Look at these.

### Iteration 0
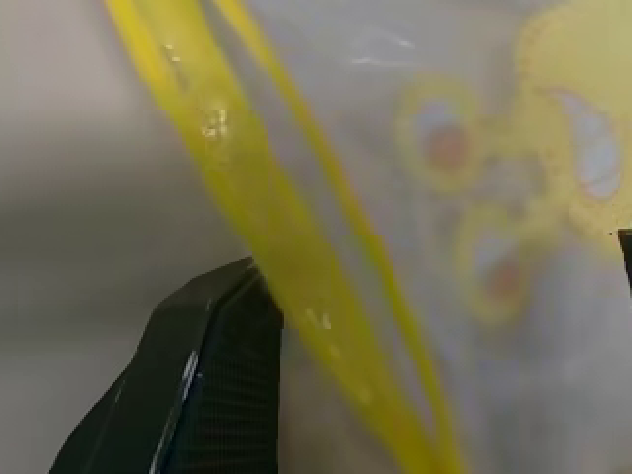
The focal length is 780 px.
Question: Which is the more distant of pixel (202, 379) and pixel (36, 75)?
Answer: Pixel (36, 75)

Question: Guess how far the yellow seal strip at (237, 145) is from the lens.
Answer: 3.9 in

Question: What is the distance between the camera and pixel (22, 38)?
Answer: 3.9 in


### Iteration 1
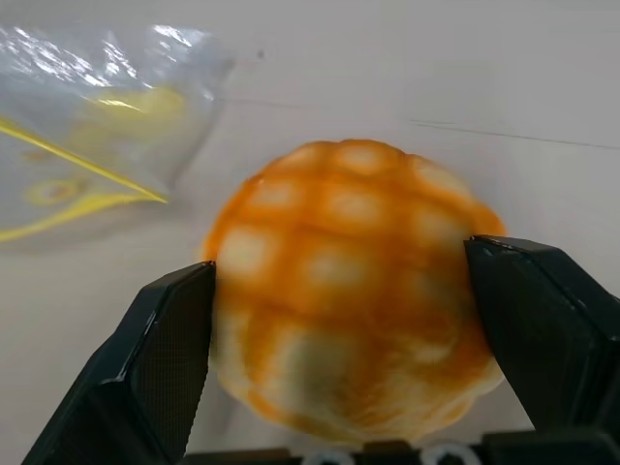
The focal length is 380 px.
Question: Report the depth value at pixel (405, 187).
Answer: 3.7 in

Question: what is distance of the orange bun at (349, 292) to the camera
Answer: 3.1 in


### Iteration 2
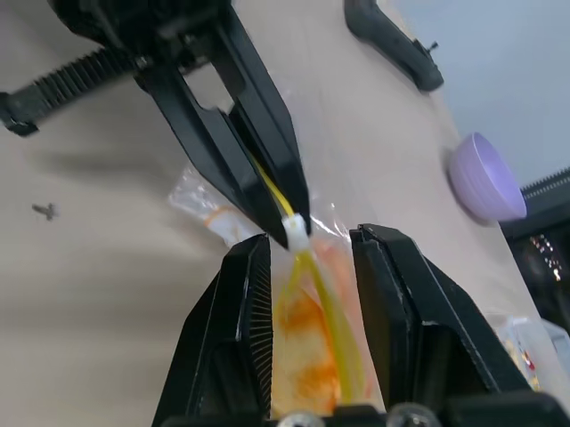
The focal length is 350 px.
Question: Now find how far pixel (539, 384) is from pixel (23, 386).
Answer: 17.5 in

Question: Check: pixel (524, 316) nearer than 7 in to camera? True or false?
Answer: False

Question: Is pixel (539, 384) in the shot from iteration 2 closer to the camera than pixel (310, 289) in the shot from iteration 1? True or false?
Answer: False

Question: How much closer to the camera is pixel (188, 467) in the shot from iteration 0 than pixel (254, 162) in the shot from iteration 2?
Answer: 1.9 in


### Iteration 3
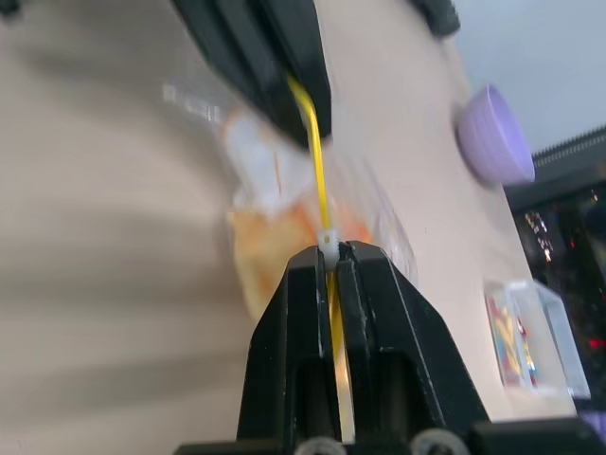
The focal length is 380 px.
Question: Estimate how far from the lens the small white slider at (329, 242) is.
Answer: 3.6 in

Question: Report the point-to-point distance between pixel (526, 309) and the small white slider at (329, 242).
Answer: 15.6 in

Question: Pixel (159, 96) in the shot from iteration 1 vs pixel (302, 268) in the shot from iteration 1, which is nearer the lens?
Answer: Pixel (302, 268) in the shot from iteration 1

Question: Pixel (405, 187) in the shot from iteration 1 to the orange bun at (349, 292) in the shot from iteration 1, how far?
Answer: 1.3 in

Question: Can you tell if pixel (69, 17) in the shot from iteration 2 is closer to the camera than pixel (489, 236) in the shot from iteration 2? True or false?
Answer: True

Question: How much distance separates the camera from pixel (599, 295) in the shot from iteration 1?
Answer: 2.4 in

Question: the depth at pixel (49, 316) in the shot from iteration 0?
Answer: 3.5 in

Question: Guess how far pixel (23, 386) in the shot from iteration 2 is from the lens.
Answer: 4.6 in

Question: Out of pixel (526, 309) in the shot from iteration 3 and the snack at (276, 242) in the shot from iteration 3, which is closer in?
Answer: The snack at (276, 242) in the shot from iteration 3

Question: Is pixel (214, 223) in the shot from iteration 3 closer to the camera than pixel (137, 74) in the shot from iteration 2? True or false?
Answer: False

